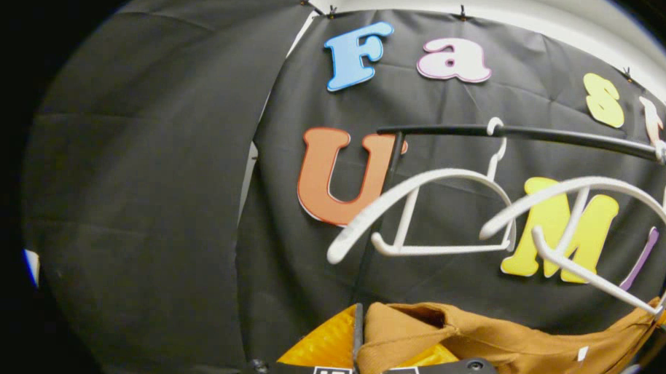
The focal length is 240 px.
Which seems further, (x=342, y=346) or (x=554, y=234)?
(x=554, y=234)

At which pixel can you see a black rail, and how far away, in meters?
(561, 137), 0.156 meters

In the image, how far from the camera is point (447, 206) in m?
0.529

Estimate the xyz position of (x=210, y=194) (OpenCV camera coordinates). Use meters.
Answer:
(-0.359, 0.018, 0.611)

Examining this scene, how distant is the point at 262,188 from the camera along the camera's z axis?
75.9 centimetres

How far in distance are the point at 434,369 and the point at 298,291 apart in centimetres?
69.8

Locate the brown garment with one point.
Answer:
(524, 363)

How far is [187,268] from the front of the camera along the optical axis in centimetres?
56.1

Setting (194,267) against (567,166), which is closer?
(567,166)

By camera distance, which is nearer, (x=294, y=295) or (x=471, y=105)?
(x=471, y=105)

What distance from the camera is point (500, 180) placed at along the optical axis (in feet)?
1.539

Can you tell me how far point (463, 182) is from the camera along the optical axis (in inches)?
20.31

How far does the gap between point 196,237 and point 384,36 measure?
0.954 meters

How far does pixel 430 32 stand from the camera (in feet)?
1.935

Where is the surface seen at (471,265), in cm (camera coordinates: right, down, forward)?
(32.8, 21.2, 45.5)

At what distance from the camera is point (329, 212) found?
2.129ft

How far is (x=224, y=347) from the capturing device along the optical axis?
0.624m

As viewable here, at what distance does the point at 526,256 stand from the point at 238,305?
975 millimetres

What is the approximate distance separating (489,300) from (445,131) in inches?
18.76
